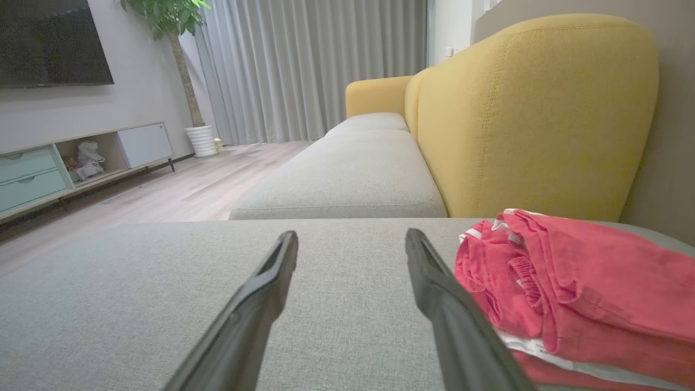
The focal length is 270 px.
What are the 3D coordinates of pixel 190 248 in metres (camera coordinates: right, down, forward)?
(-0.243, 0.049, 0.408)

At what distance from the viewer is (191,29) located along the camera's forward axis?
9.355 feet

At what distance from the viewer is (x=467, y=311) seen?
0.230 feet

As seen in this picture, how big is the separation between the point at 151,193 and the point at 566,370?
101.36 inches

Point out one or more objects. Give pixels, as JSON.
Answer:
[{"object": "pale green low cabinet", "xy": [26, 187]}]

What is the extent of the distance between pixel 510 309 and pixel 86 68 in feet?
10.641

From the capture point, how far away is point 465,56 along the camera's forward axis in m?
0.639

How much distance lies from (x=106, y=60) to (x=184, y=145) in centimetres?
115.7

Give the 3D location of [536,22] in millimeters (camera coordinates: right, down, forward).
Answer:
(323, -334, 442)

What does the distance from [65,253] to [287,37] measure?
12.439 feet

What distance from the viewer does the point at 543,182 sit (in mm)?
492

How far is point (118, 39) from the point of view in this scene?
2.430 metres

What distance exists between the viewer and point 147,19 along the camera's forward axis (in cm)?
267.7

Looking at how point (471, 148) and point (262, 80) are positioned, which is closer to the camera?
point (471, 148)

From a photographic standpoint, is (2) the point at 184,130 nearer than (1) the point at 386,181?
No

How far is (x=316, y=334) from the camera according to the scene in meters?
0.237

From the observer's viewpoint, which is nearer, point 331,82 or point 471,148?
point 471,148

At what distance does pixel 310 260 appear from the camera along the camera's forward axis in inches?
13.43
